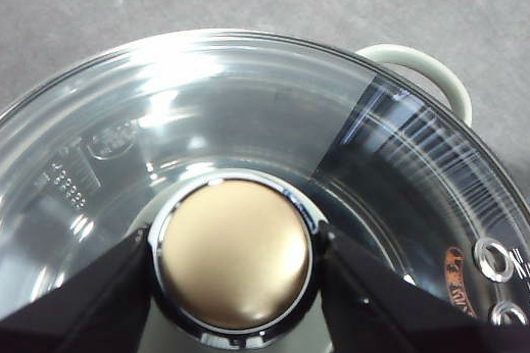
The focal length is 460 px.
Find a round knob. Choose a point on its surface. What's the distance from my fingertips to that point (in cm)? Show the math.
Where the fingertips would meet: at (234, 238), depth ≈ 13.3 cm
Round knob: at (234, 248), depth ≈ 10.9 cm
Ahead = object depth - fingertip depth = 10.9 - 13.3 = -2.4 cm
Right of the fingertips ≈ 0.0 cm
Down from the fingertips ≈ -0.2 cm
Total distance = √(ahead² + right² + down²) = √((-2.4)² + 0.0² + (-0.2)²) = 2.4 cm
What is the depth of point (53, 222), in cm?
20.9
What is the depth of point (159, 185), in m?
0.232
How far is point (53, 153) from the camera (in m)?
0.207
